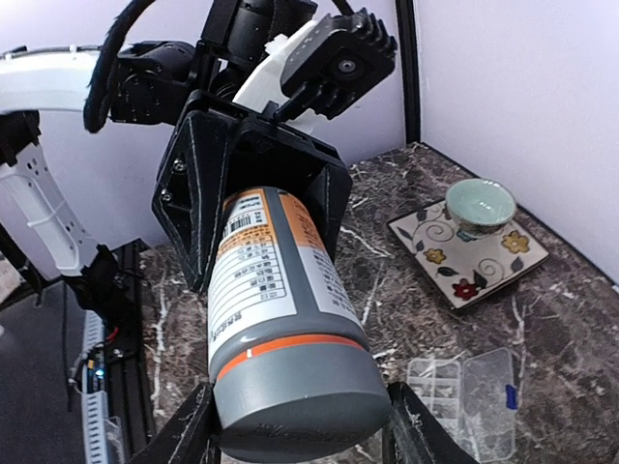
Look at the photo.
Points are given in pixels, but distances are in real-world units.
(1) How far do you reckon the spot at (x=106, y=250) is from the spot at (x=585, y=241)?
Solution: Approximately 799 mm.
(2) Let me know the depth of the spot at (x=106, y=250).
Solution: That's 454 mm.
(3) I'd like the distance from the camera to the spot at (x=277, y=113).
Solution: That's 173 mm.
